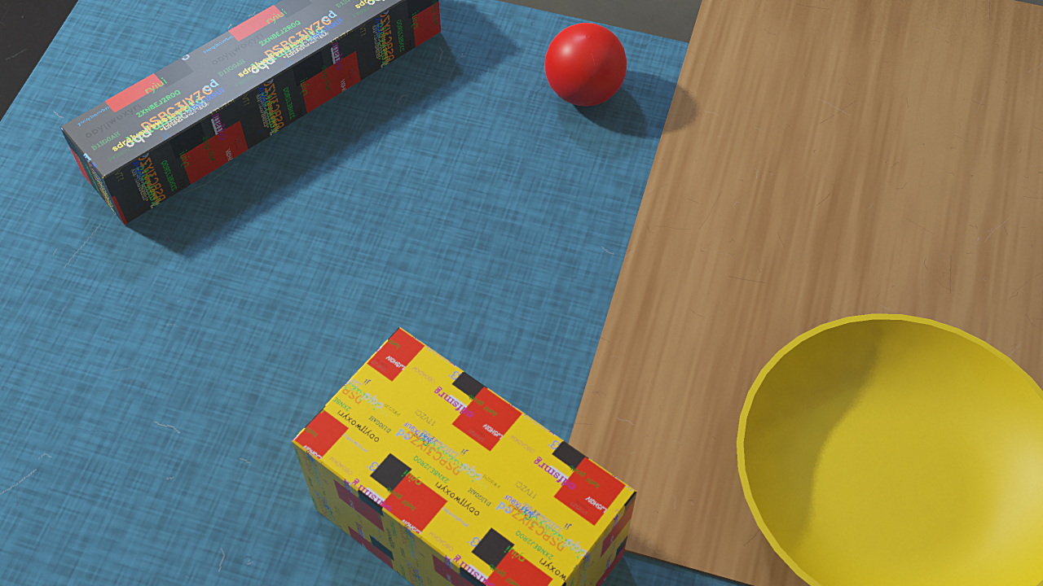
**Question:** Depth estimate for point [841, 392], please. Measure in cm.
**Answer:** ~59 cm

**Question:** Could you figure out which of point [185, 146] and the box at pixel [459, 479] is farther away?
**Answer:** point [185, 146]

**Question:** Work out how far the bowl at pixel [896, 456] is from the camera's viewpoint. Measure in cm.
**Answer:** ~58 cm

**Question:** Please estimate how far the bowl at pixel [896, 456] lies from the ball at pixel [585, 64]. Measure in cm.
**Answer:** ~25 cm

